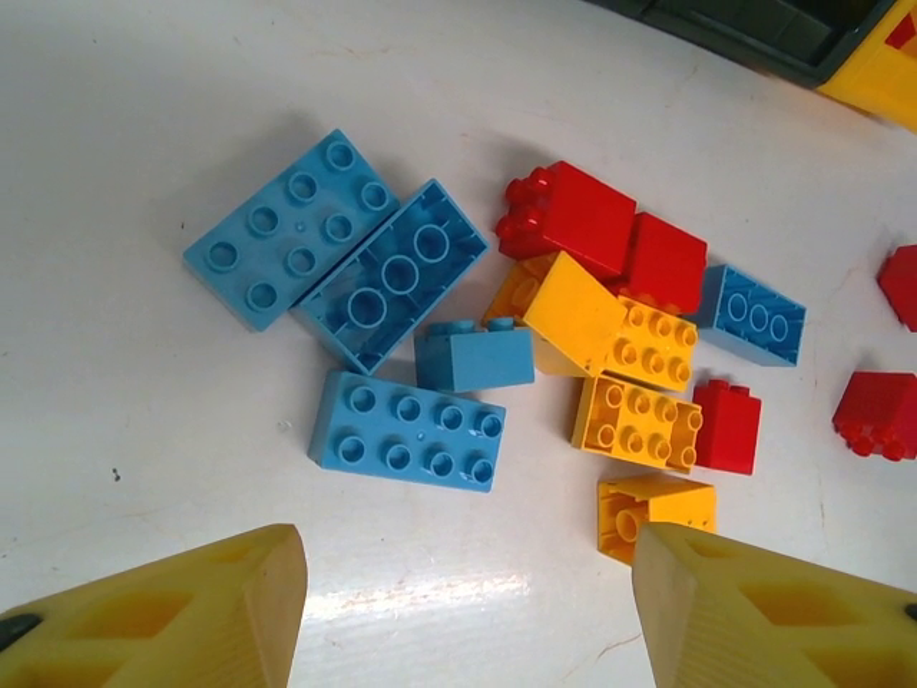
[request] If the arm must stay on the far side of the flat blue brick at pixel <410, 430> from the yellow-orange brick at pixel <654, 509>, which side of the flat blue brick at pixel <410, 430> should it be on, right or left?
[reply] Left.
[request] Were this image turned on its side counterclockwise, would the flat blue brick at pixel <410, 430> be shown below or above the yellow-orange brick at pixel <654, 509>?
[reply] Below.
